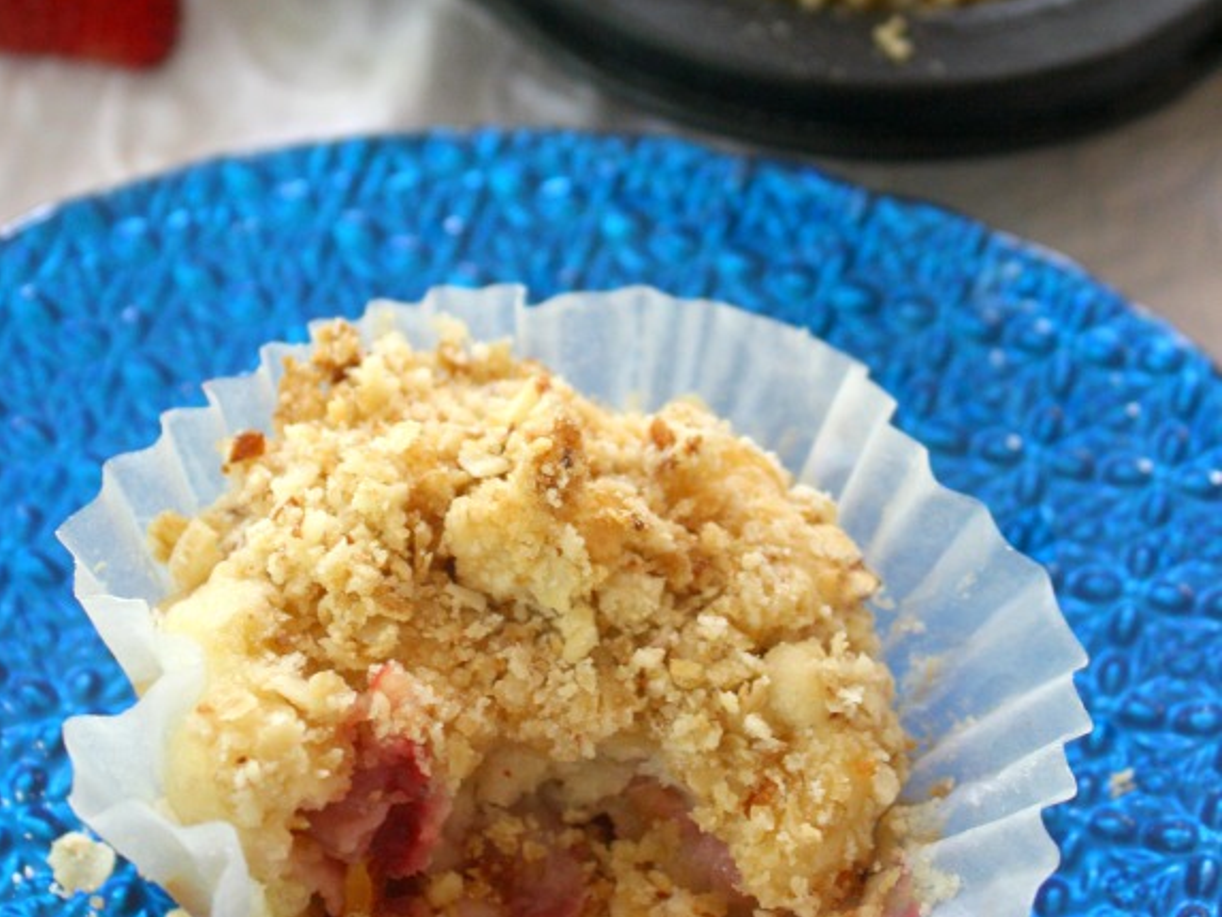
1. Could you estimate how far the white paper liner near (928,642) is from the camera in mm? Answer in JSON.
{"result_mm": 343}
